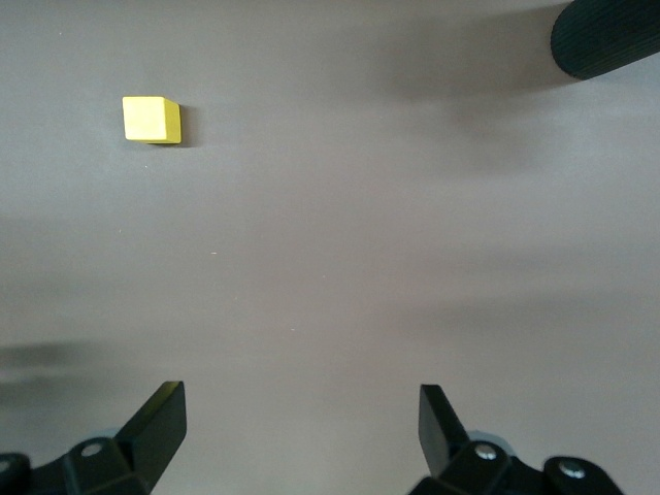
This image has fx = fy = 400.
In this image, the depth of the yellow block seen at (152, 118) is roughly 46.6 centimetres.
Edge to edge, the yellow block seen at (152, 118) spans 6.4 centimetres.
